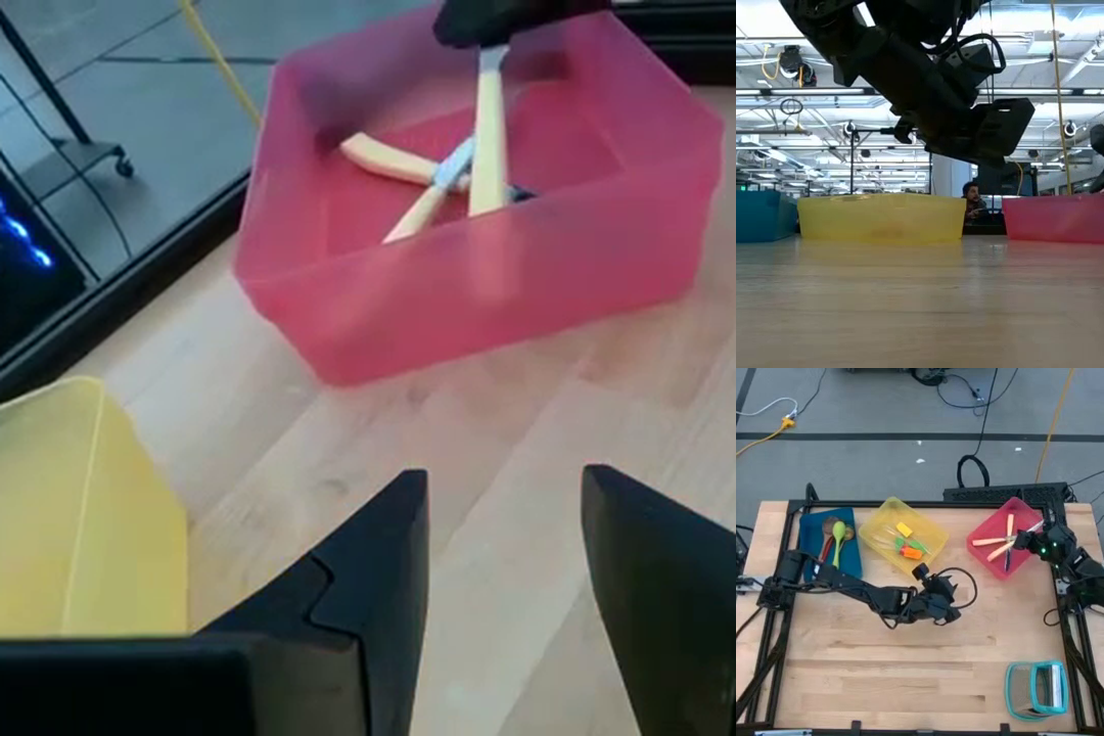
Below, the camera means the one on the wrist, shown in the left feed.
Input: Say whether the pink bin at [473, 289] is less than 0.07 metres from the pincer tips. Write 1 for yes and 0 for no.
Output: 0
